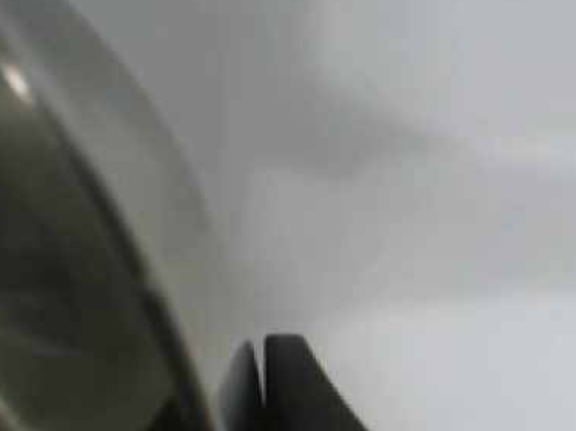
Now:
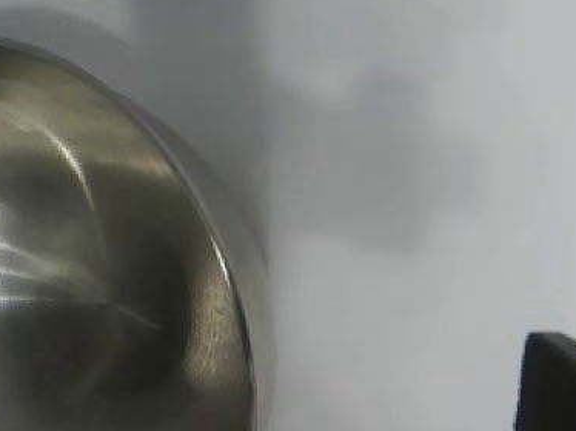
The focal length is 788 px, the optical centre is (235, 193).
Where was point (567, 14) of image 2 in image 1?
out of view
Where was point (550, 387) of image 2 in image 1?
on the gripper
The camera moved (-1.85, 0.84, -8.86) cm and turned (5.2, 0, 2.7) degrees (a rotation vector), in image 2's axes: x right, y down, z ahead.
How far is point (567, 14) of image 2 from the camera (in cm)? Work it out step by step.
Same point in image 1: out of view, so can't triangulate
Depth ≈ 24.9 cm
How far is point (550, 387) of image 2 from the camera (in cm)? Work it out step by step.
Same point in image 1: it moves with the camera, so can't triangulate
Depth ≈ 11.0 cm
